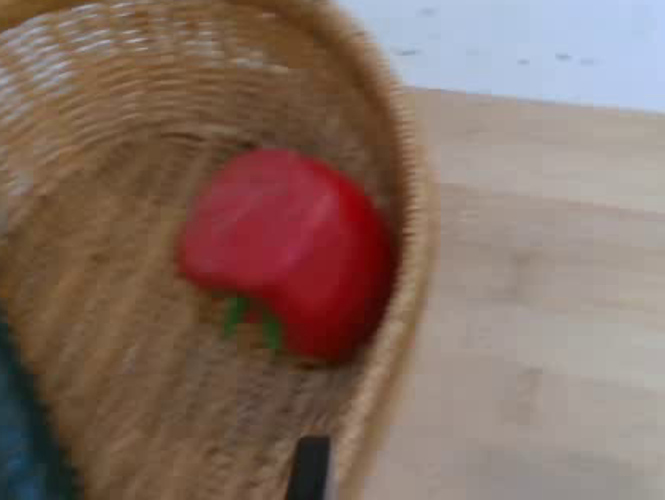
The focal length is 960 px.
[request] the depth at the red pepper @ (283, 250) (centimetres)? Just the number.
[reply] 32.9
[request] Distance of the spot at pixel (416, 102) from camera < 70 centimeters? Yes or no?
[reply] yes
[request] Now find how far the spot at pixel (312, 48) is from the red pepper @ (283, 250). [centimetres] Just the number.
[reply] 9.8
[request] Quick one: depth of the spot at pixel (417, 11) (centimetres)? Just the number.
[reply] 44.6
[request] Between the spot at pixel (416, 102) and the spot at pixel (255, 61), what's the distance (centimetres)? Just the number.
[reply] 7.1
[request] Camera distance of the spot at pixel (255, 61) (centimetres)? Just the number.
[reply] 41.5
[request] Tell me the distance from the viewpoint to the spot at pixel (312, 48). [centimetres] Just the number.
[reply] 38.5
